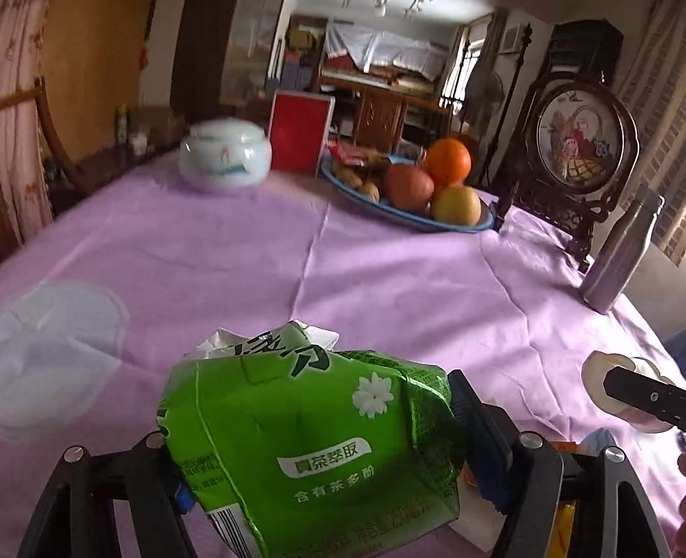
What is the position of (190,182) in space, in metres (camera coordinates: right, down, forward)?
(-0.204, -0.132, 0.377)

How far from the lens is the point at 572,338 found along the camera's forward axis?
11.38 inches

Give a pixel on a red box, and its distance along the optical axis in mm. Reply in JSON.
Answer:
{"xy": [299, 132], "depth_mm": 472}

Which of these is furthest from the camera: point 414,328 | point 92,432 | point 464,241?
point 464,241

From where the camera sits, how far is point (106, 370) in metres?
0.151

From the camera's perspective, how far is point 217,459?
0.219 ft

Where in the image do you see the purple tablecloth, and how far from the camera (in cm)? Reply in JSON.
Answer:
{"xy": [396, 294], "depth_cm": 28.1}

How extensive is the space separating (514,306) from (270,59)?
3371mm

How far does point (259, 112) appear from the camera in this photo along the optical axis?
1424 millimetres

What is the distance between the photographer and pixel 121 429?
0.415ft

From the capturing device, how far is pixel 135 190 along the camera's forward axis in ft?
1.176

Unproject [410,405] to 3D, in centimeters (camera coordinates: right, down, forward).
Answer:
(1.9, 3.5, 8.2)

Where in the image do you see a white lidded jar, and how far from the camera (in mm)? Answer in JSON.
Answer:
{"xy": [225, 158], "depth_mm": 358}

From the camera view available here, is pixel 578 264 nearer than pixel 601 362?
No

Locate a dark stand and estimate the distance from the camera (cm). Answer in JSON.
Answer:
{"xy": [578, 142], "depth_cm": 40.5}

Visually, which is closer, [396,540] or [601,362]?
[396,540]

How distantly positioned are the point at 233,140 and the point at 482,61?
10.516ft

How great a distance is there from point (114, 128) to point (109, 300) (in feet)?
7.321

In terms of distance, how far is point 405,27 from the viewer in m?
3.435

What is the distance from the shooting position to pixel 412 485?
76 millimetres

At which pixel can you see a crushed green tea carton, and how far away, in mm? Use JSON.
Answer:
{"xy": [314, 448], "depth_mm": 73}

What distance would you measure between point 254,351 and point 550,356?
286 mm
